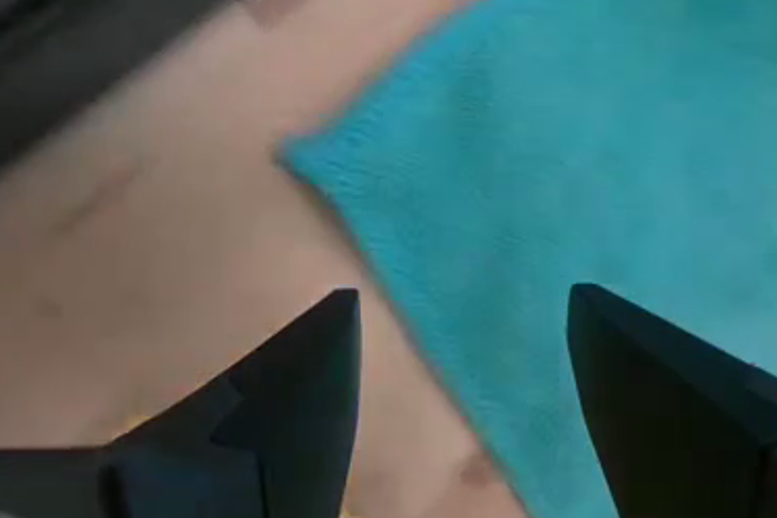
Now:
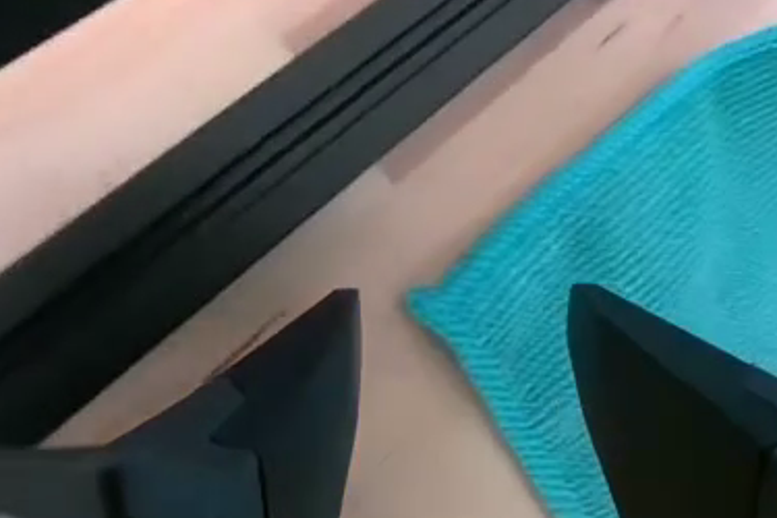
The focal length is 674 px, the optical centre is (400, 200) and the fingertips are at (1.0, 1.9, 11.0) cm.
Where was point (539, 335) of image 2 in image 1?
[421, 187]
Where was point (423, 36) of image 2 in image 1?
out of view
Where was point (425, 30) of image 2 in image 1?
out of view
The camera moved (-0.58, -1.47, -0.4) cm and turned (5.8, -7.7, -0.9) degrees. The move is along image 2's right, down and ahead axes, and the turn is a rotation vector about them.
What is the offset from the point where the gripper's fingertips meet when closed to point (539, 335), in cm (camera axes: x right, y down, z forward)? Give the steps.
Same point in image 1: (421, 187)
Lens distortion: small
Without the rotation = (421, 187) rotated by (-5.8, 7.7, 0.9) degrees = (513, 257)
Shift in y = 257 - 335 = -78 px
Pixels from centre = 257 - 200 = 57 px
Depth = (focal length · move down - pixels from centre · move ahead) / shift = (674 · (-1.47) - 57 · (-0.4)) / (-78) = (-990.78 - (-22.8)) / (-78) = -967.98 / (-78) = 12.4 cm
Right of the camera = (x - centre x) · depth / focal length = (539 - 400) · 12.4 / 674 = 2.6 cm
Down from the camera = (y - centre y) · depth / focal length = (335 - 200) · 12.4 / 674 = 2.5 cm
From the fingertips = (right, down, depth) - fingertips = (2.6, 2.5, 12.4) - (1.0, 1.9, 11.0) = (1.6, 0.6, 1.4) cm
Between the fingers? maybe
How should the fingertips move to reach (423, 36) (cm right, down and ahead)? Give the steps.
Same point in image 1: out of view, so can't triangulate
Depth by eye ≈ 11.2 cm
Right of the camera = (x - centre x) · depth / focal length = (423 - 400) · 11.2 / 674 = 0.4 cm
Down from the camera = (y - centre y) · depth / focal length = (36 - 200) · 11.2 / 674 = -2.7 cm
From the fingertips = (right, down, depth) - fingertips = (0.4, -2.7, 11.2) - (1.0, 1.9, 11.0) = (-0.6, -4.6, 0.2) cm
Between the fingers? no
